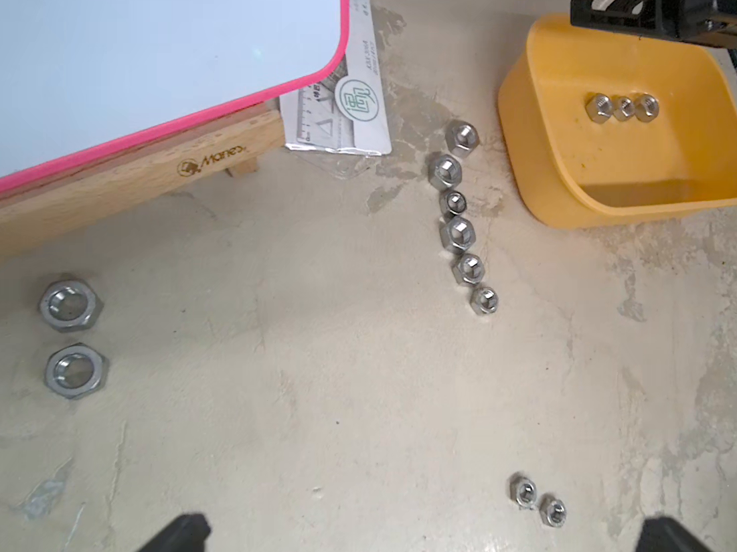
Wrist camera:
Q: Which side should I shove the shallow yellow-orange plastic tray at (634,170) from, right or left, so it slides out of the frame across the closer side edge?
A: left
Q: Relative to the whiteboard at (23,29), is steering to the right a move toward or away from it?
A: away from
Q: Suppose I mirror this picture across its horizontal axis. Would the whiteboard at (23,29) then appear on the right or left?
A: left
